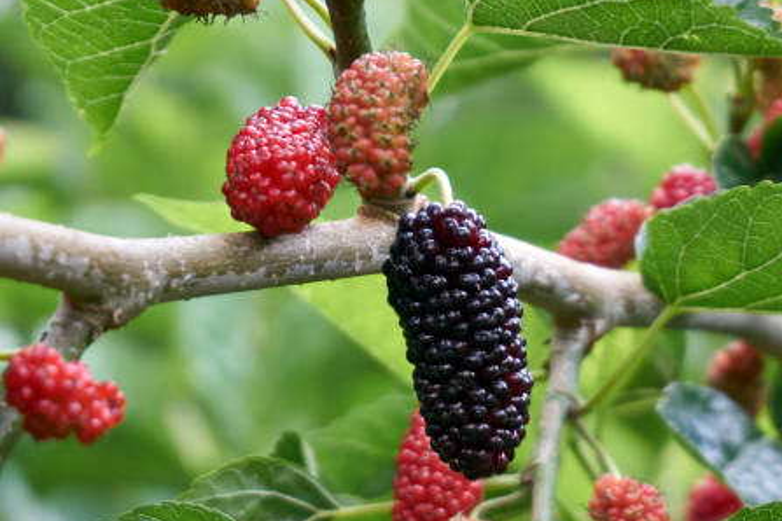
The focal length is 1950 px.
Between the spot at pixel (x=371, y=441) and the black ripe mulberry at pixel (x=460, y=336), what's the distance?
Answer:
Approx. 0.066 m
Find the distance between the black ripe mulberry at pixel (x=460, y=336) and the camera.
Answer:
Approx. 0.187 m
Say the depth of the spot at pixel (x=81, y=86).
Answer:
Approx. 0.221 m
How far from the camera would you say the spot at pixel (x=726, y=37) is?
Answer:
Approx. 0.199 m
